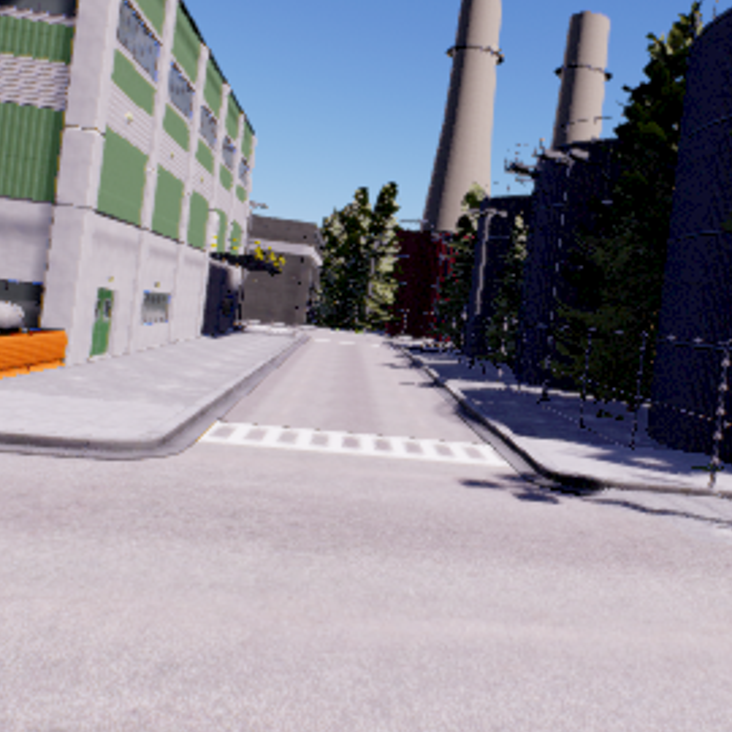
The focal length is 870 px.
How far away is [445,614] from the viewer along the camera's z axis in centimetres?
928

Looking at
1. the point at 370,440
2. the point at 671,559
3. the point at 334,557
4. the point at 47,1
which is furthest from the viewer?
the point at 47,1

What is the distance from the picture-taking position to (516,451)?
2023 cm

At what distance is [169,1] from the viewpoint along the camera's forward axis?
120 feet

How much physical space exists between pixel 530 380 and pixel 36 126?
2514 centimetres

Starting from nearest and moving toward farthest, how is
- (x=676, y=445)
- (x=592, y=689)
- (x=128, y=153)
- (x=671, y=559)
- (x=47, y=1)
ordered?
(x=592, y=689) < (x=671, y=559) < (x=676, y=445) < (x=47, y=1) < (x=128, y=153)

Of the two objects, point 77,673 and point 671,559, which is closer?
point 77,673

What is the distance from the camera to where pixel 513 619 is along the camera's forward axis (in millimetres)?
9229

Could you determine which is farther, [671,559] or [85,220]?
[85,220]

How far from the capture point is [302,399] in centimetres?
2781

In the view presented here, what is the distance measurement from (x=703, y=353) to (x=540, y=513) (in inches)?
401

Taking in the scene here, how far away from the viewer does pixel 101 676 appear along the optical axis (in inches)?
293

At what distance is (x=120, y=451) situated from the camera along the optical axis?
16452mm

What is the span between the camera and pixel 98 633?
8309mm

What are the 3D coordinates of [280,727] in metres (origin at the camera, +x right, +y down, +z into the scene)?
(-0.55, 2.62, 6.69)

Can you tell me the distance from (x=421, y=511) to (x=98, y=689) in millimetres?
7347

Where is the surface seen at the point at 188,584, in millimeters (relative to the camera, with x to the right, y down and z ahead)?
(-1761, 2271, 9750)

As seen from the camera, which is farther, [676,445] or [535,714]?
[676,445]

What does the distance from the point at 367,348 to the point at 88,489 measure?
5208 centimetres

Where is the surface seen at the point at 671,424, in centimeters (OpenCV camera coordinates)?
(872, 166, 2361)

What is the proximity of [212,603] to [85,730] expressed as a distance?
2.70 metres

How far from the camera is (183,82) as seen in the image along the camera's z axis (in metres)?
42.2

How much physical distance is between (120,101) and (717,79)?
2057 cm
